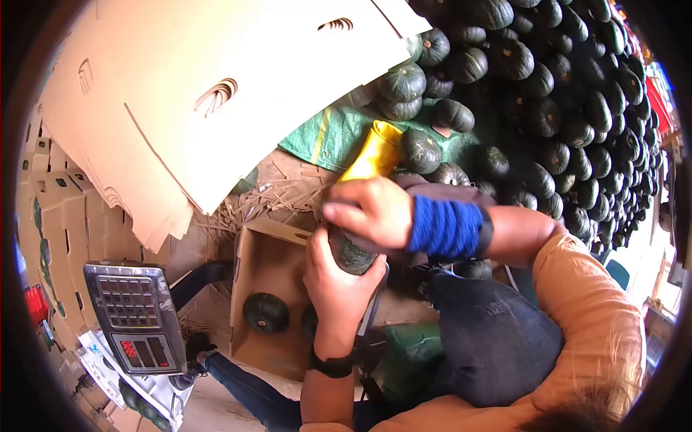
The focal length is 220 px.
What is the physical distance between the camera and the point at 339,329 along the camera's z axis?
23.0cm

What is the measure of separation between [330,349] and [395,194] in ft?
0.648

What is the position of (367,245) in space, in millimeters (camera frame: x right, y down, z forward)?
(15, 37, 245)

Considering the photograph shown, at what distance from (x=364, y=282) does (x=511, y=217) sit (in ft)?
0.661

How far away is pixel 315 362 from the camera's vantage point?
231 mm

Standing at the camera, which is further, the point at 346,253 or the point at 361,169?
the point at 361,169

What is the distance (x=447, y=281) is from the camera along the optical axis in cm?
34.9

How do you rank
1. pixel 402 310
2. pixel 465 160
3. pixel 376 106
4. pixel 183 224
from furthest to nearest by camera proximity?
pixel 402 310
pixel 465 160
pixel 376 106
pixel 183 224

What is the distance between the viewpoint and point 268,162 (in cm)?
49.0

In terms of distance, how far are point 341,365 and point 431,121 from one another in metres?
0.503

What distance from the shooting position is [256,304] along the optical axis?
0.381 meters

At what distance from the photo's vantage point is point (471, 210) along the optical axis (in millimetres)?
228

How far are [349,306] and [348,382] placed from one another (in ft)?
0.434

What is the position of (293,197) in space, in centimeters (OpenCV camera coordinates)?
(-13.8, -3.4, 50.3)

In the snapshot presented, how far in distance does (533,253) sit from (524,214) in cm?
5.3

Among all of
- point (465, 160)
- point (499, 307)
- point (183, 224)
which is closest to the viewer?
point (499, 307)

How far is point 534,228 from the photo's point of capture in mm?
212

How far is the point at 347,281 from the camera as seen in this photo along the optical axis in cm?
24.3

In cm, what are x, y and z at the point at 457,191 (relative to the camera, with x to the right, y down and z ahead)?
(22.2, -4.5, 43.3)

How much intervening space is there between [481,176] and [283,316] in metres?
0.563

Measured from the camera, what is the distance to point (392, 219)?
21.9cm

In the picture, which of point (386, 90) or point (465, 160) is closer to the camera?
point (386, 90)

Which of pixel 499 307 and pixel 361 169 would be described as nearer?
pixel 499 307
